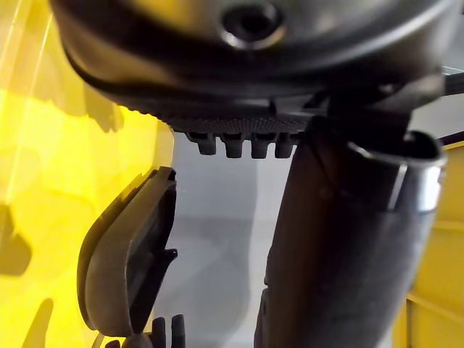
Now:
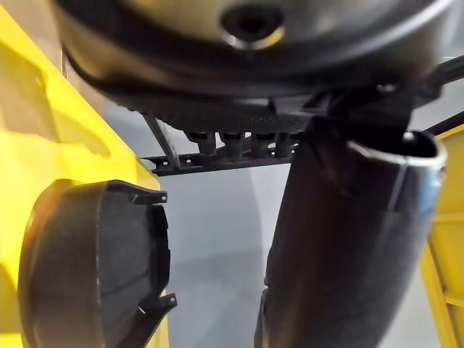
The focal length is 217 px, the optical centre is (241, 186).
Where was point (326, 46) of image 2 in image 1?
on the gripper
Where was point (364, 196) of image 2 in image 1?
on the gripper
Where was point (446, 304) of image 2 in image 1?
[407, 301]
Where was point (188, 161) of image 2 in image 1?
hidden
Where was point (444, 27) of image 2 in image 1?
on the gripper
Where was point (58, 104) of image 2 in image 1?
hidden
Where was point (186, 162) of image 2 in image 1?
hidden
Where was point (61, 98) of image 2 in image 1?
hidden
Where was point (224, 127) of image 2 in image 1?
on the gripper
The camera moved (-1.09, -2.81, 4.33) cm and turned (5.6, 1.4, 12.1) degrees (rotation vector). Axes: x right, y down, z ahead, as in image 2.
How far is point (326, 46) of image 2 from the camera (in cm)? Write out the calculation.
Match in image 1: it moves with the camera, so can't triangulate
Estimated depth ≈ 4.3 cm
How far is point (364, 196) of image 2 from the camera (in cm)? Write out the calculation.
Match in image 1: it moves with the camera, so can't triangulate
Estimated depth ≈ 4.7 cm
